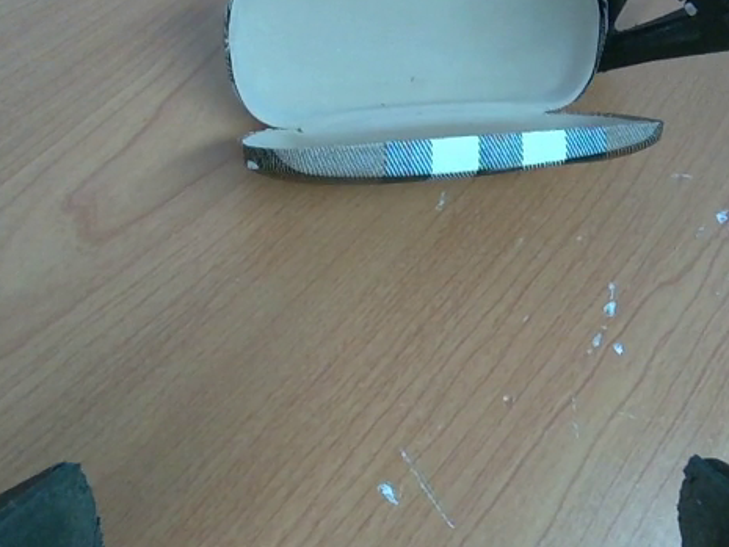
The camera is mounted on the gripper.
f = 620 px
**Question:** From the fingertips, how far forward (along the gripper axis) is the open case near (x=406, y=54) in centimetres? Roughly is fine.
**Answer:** 20 cm

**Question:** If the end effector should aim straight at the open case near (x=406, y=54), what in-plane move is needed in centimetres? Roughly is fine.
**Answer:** Right 1 cm, up 5 cm

